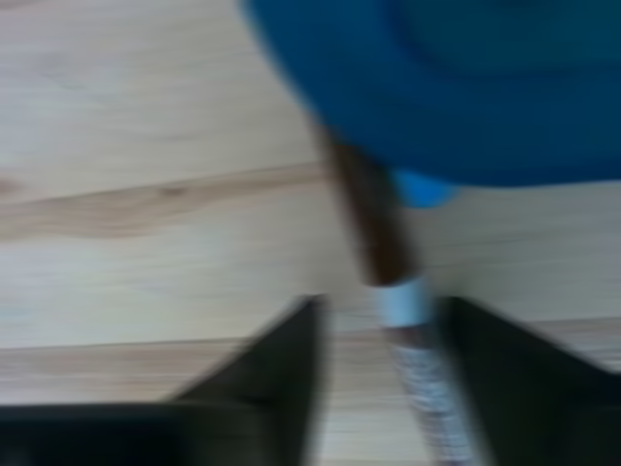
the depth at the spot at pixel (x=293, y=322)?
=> I'd say 0.088 meters.
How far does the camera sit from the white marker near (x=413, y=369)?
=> The depth is 0.103 meters.
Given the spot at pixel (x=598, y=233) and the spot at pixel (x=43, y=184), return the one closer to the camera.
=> The spot at pixel (x=598, y=233) is nearer.
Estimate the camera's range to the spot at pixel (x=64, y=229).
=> The depth is 0.119 meters.
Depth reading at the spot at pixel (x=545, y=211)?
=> 0.089 meters from the camera.
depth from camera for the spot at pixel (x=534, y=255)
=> Approximately 0.093 meters.
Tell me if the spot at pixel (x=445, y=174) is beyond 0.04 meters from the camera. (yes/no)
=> Yes
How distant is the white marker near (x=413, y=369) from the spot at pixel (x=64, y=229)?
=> That's roughly 0.100 meters.
